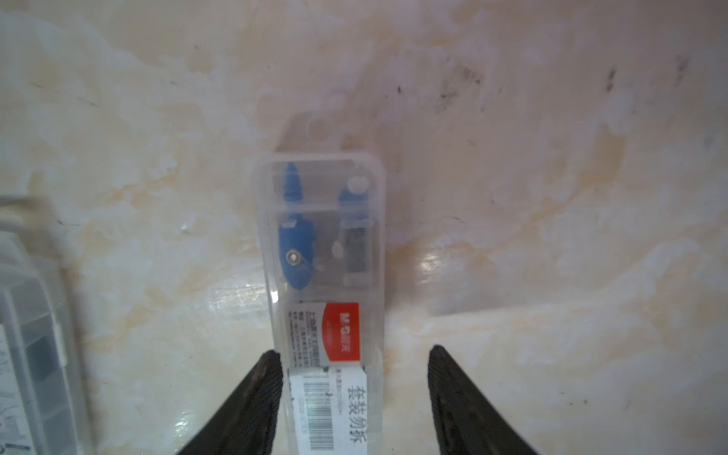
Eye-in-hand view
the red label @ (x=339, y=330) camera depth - 9 cm.
